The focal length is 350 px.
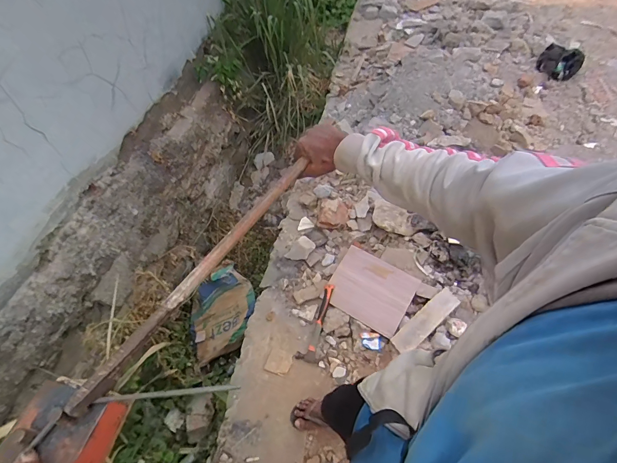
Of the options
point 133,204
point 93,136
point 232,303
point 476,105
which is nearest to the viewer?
point 93,136

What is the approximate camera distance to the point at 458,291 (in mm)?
1484

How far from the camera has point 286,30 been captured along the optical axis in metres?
2.48

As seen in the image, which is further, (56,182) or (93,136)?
(93,136)

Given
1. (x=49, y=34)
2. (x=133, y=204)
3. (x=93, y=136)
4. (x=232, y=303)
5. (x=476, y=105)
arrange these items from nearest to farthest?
1. (x=49, y=34)
2. (x=93, y=136)
3. (x=133, y=204)
4. (x=232, y=303)
5. (x=476, y=105)

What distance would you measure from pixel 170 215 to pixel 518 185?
1.80m

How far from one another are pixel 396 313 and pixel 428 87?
138.1cm

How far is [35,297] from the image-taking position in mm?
1274

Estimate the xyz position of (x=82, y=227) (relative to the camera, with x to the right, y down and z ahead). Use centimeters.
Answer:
(-93.5, -1.8, 144.1)

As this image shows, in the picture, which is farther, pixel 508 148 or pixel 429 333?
pixel 508 148

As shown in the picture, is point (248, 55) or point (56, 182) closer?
point (56, 182)

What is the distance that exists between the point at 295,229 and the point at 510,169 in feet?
4.82

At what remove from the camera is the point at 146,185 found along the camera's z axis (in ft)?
5.62

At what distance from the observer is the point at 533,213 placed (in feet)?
1.06

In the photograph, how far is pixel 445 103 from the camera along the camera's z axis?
2.03m

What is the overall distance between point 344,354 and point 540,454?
4.296 feet

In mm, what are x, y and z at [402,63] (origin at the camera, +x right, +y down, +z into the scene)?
(620, -1101, 2248)

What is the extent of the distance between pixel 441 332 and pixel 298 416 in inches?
25.41

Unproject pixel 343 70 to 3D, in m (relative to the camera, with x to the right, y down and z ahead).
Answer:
(0.261, -1.213, 2.575)

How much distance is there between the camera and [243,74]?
7.027 feet

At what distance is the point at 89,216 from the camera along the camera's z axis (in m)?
1.46

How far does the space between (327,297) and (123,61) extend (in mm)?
1397

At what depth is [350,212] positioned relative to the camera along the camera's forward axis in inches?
67.79
